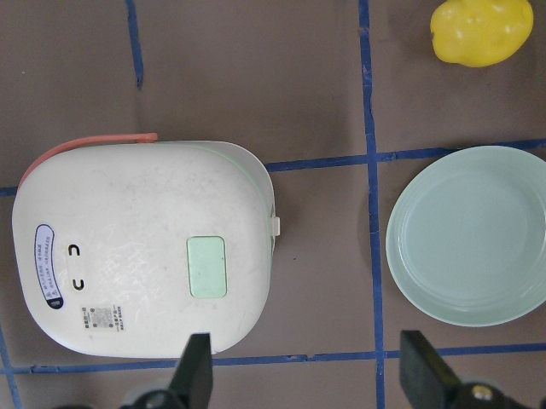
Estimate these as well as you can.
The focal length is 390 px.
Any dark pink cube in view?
Nope
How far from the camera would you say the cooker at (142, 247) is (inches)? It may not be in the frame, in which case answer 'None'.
10.7
